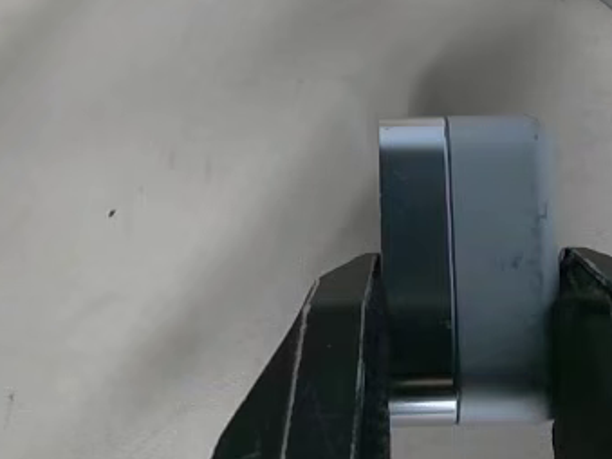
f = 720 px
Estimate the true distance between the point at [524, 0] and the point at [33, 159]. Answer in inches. Approximately 3.9 inches.
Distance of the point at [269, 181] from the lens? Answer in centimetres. Approximately 13.5 centimetres.
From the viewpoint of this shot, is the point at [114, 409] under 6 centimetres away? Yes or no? No.
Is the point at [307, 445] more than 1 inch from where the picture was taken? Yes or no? Yes.
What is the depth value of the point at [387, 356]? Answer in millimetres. Approximately 85 millimetres.
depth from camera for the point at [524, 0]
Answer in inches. Approximately 5.4 inches.
